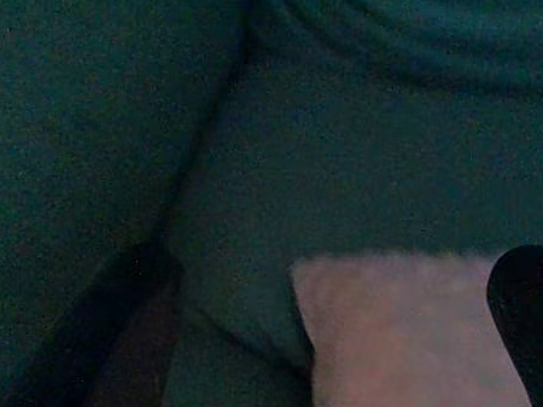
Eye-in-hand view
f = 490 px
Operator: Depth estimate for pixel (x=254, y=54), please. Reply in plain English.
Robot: Seen from the camera, pixel (x=254, y=54) lies at a depth of 44.5 cm.
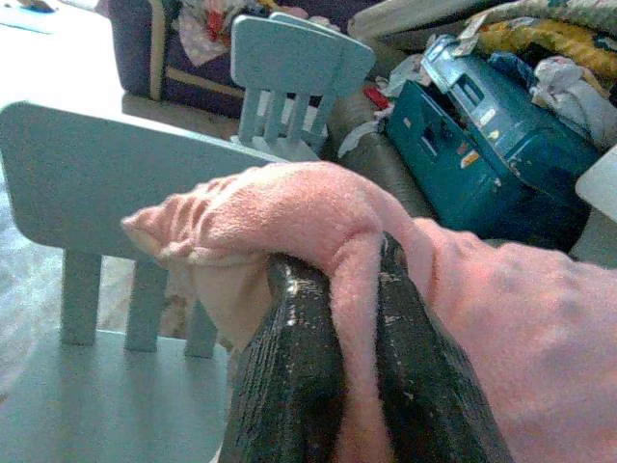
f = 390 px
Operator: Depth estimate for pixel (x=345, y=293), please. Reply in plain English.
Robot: Seen from the camera, pixel (x=345, y=293) lies at a depth of 6.8 cm.
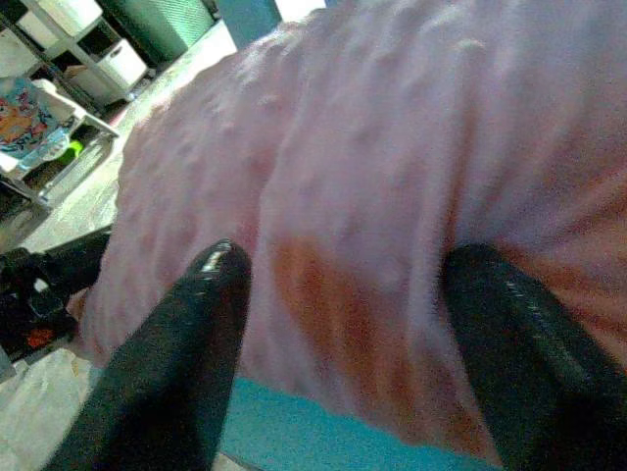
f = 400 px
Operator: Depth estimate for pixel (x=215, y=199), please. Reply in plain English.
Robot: Seen from the camera, pixel (x=215, y=199) lies at a depth of 15.0 cm.
